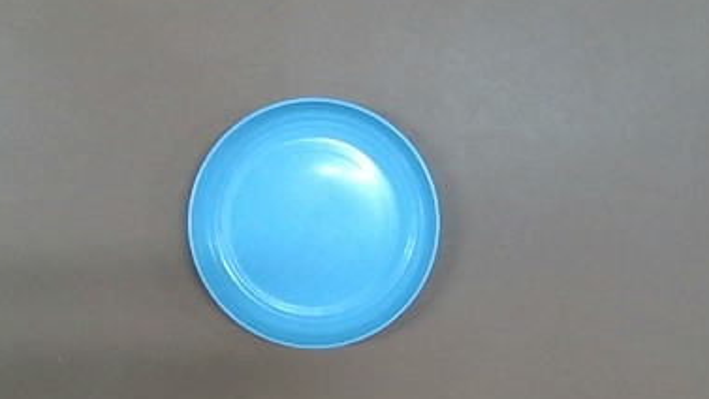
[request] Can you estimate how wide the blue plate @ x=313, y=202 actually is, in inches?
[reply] roughly 7.8 inches
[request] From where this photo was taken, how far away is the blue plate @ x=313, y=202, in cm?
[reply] roughly 58.7 centimetres
